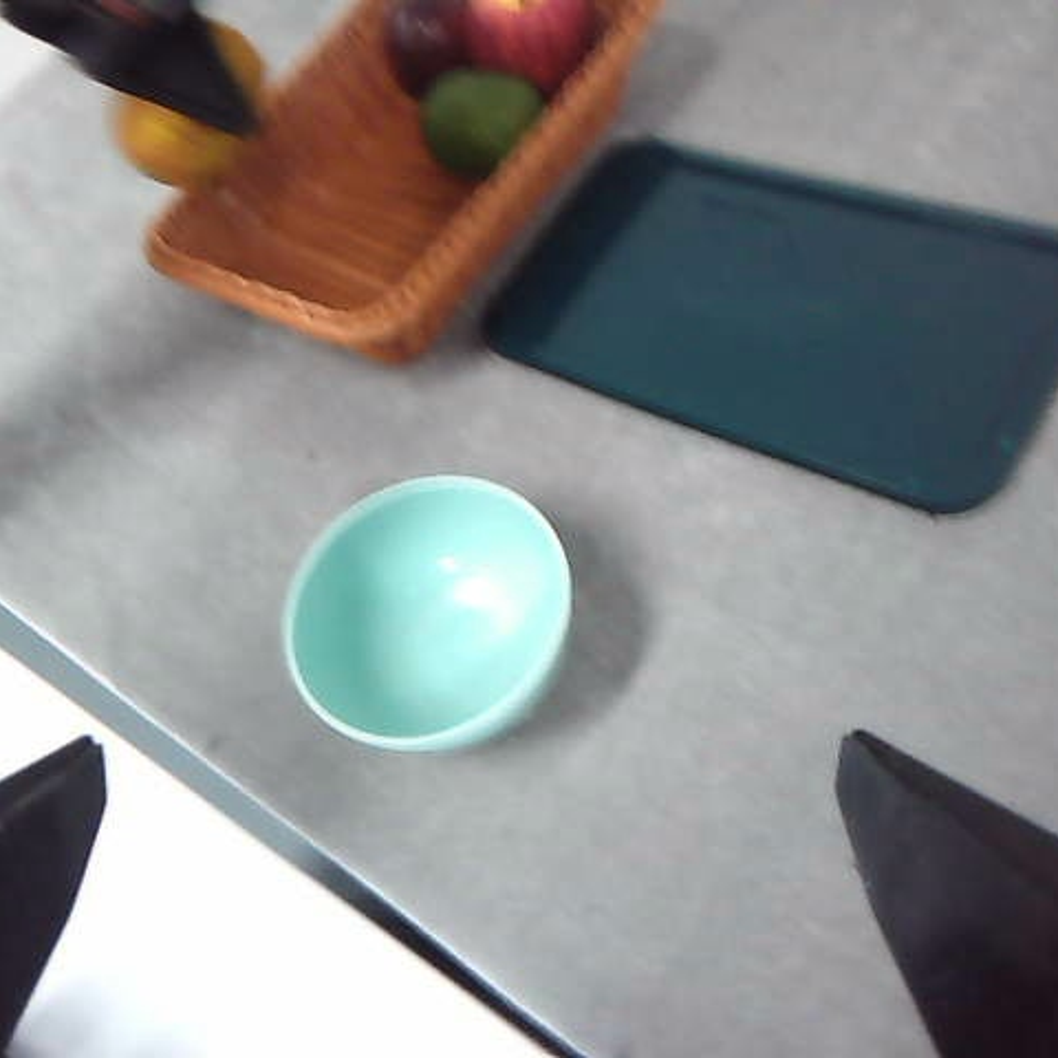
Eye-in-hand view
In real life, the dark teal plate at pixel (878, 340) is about 265 millimetres long.
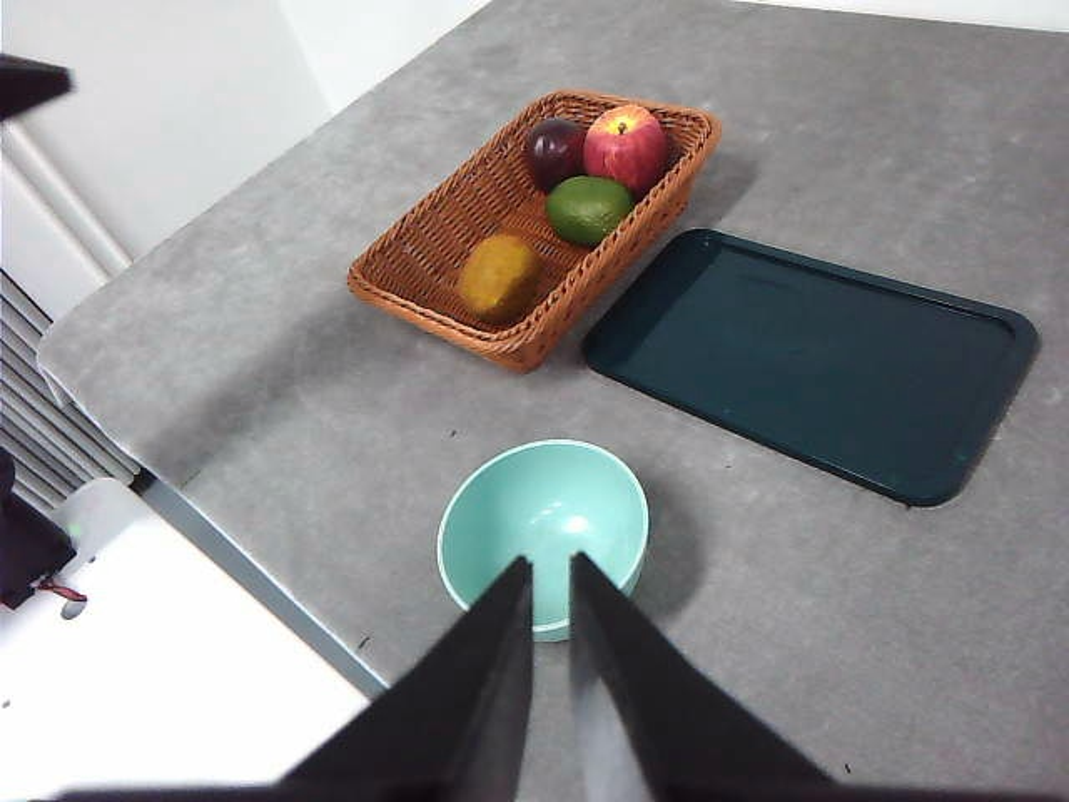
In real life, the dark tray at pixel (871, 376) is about 267 millimetres long.
